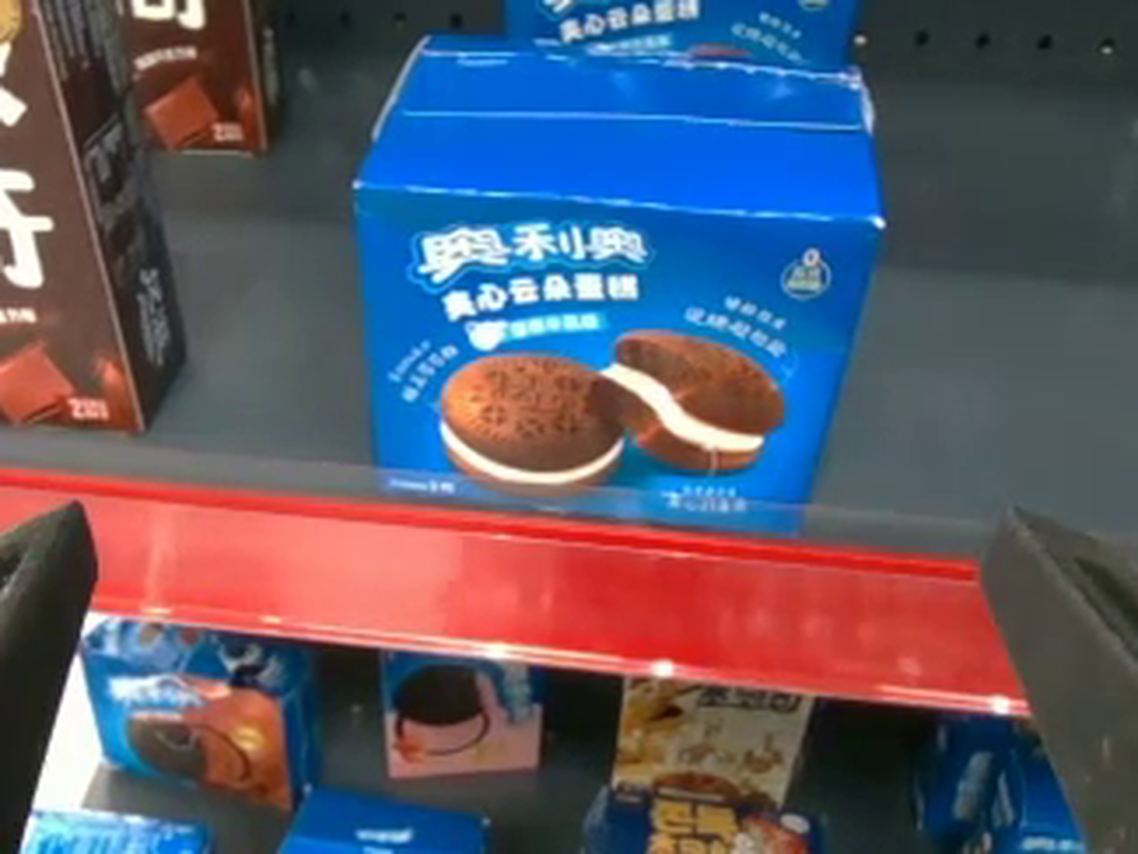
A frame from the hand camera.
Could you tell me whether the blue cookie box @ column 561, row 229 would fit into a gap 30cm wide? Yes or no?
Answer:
Yes.
